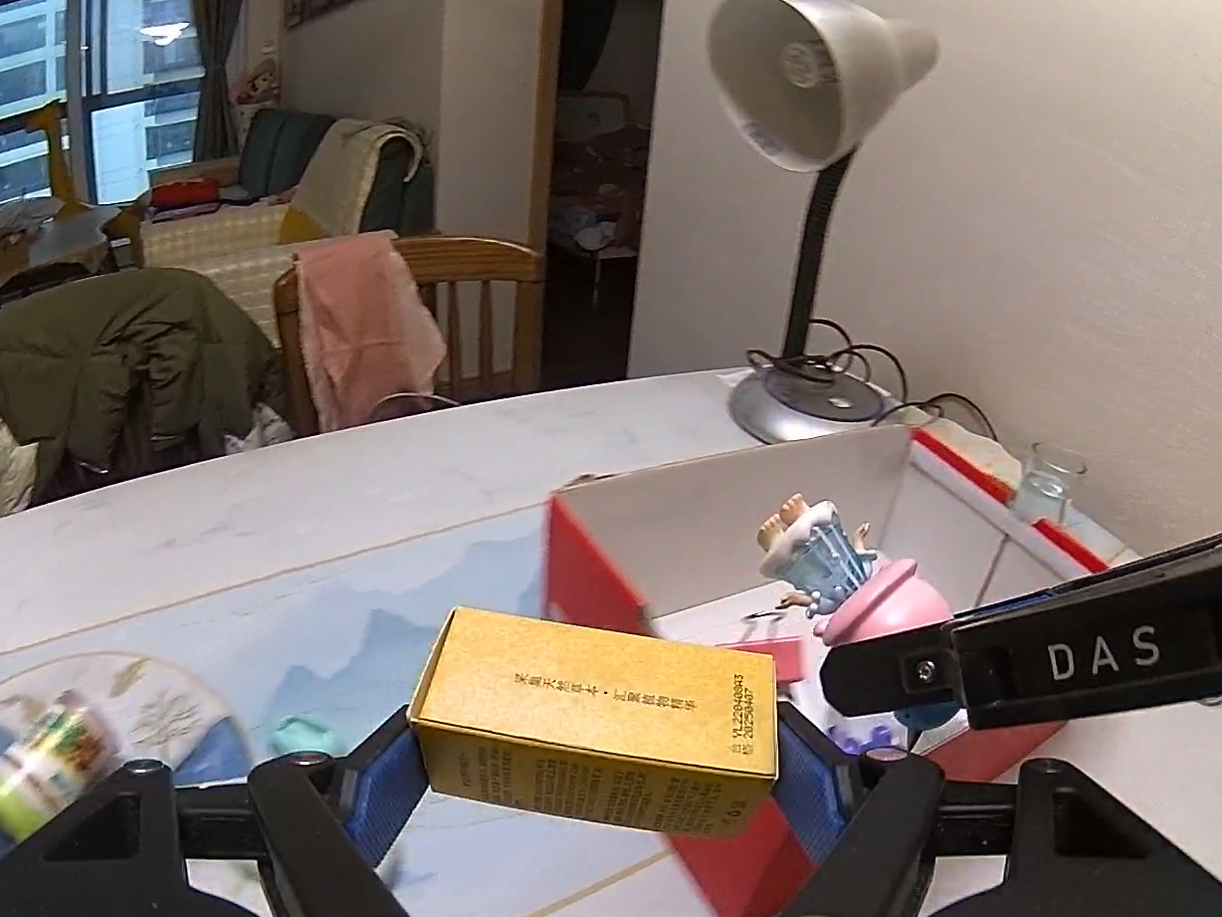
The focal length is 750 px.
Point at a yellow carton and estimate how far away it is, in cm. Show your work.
Location: (529, 714)
Edges: (414, 696), (775, 753)
Apparent size = √((775 − 414)² + (753 − 696)²) = 365 px
Physical size ≈ 6.4 cm
Depth = focal length × physical size ÷ apparent size = 750 × 6.4 ÷ 365 = 13.2 cm
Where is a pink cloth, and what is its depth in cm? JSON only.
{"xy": [368, 333], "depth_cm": 110.6}
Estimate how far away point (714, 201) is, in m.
1.04
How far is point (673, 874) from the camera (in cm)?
32.1
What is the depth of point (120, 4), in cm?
282.3
